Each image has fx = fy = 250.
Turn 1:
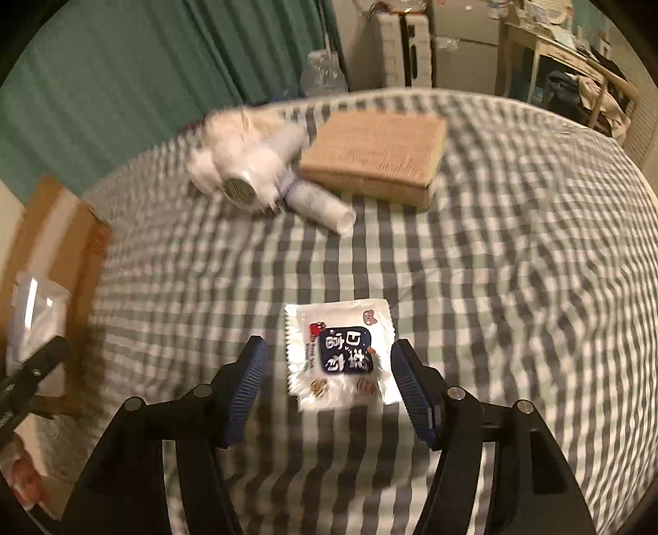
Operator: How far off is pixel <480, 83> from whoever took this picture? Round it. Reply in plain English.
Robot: The camera's distance to pixel <480, 83> comes out to 0.93 m.
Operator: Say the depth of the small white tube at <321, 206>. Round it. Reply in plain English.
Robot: The small white tube at <321, 206> is at a depth of 0.18 m.
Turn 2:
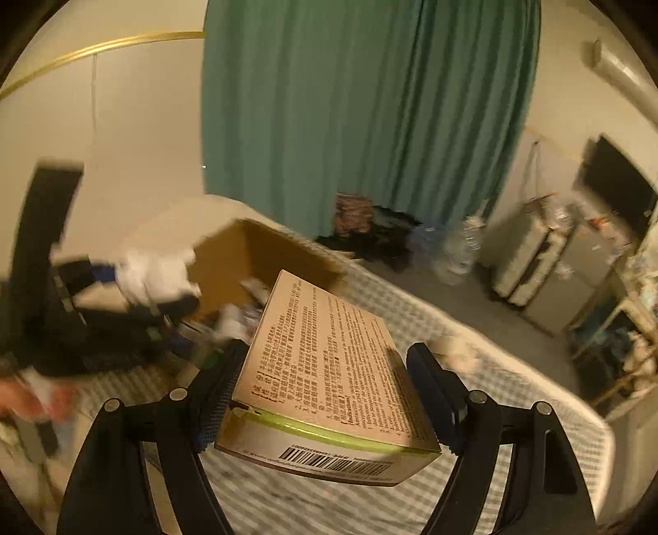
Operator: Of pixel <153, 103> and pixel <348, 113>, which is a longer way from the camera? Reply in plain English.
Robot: Between pixel <153, 103> and pixel <348, 113>, the one lying at greater depth is pixel <348, 113>.
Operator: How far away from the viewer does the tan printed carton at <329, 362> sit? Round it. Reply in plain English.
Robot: From the look of it, the tan printed carton at <329, 362> is 0.09 m from the camera.
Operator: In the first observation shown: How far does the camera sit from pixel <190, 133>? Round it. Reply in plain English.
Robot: The depth of pixel <190, 133> is 0.28 m.
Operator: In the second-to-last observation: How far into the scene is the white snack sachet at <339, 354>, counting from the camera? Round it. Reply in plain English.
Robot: The white snack sachet at <339, 354> is at a depth of 0.14 m.
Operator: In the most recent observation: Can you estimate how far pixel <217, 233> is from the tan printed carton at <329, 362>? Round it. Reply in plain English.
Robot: As the crow flies, the tan printed carton at <329, 362> to pixel <217, 233> is 0.37 m.
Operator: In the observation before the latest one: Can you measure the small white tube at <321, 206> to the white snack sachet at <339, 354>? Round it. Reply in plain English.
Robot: The real-world distance between the small white tube at <321, 206> and the white snack sachet at <339, 354> is approximately 0.10 m.
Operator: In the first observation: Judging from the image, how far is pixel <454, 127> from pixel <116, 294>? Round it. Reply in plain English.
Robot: The straight-line distance between pixel <454, 127> and pixel <116, 294> is 0.38 m.
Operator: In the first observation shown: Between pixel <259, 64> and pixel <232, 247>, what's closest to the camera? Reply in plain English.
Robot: Weighing pixel <259, 64> against pixel <232, 247> for camera distance, the nearer is pixel <232, 247>.
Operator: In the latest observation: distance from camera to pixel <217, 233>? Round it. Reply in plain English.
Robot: Pixel <217, 233> lies at roughly 0.40 m from the camera.
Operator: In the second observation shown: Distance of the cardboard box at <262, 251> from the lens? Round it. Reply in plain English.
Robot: From the lens, the cardboard box at <262, 251> is about 0.45 m away.
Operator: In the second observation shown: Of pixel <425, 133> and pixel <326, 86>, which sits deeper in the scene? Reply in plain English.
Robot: Comparing pixel <326, 86> and pixel <425, 133>, the more distant object is pixel <425, 133>.
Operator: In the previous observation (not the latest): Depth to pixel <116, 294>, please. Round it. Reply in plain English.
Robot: Seen from the camera, pixel <116, 294> lies at a depth of 0.21 m.
